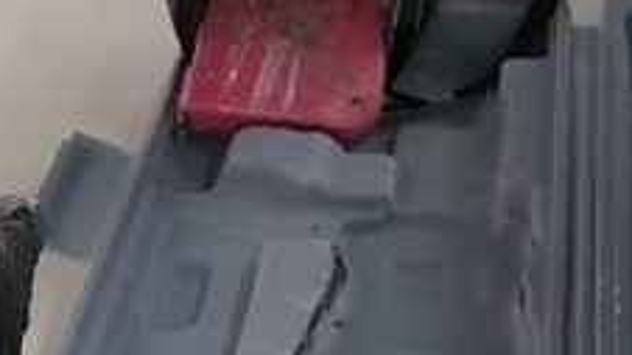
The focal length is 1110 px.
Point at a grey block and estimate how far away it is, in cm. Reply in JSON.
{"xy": [297, 294], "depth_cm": 28.2}
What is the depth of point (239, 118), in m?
0.323
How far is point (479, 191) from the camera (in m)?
0.304
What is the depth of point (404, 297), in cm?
28.2
